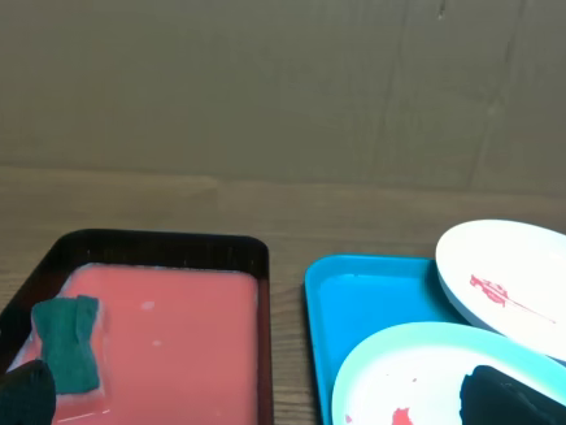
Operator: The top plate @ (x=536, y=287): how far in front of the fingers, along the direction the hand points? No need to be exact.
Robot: 27 cm
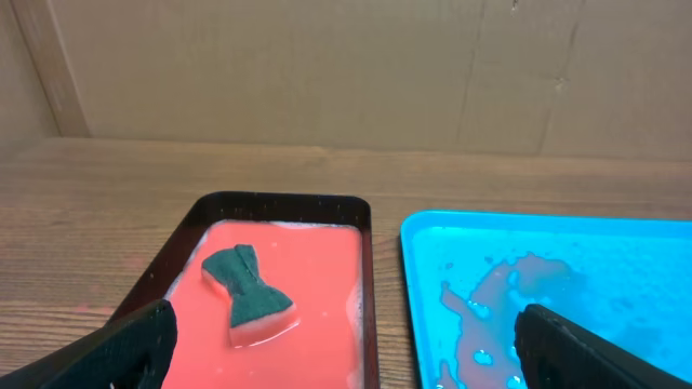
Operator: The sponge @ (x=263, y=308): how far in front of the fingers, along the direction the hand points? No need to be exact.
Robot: 13 cm
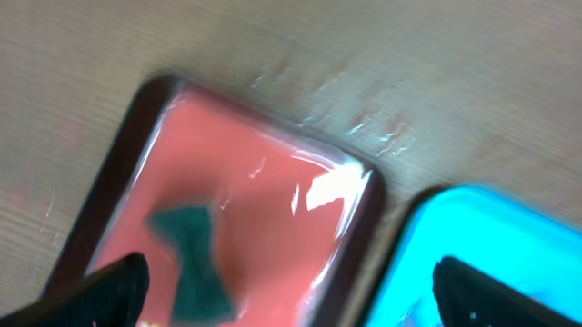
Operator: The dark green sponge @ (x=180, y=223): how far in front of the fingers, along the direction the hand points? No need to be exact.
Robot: 11 cm
